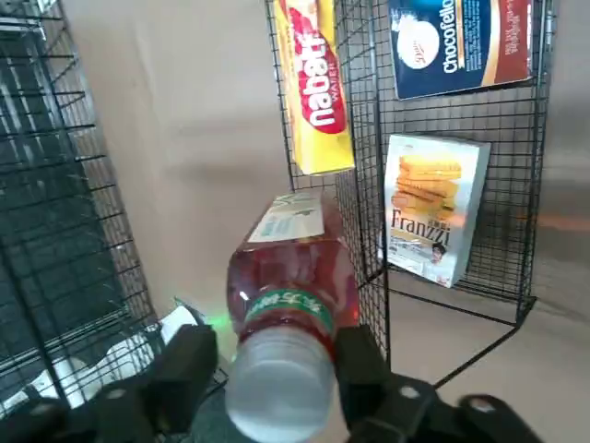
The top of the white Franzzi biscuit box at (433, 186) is 5.2 centimetres above the table.
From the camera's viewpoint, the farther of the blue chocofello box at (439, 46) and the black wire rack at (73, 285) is the black wire rack.
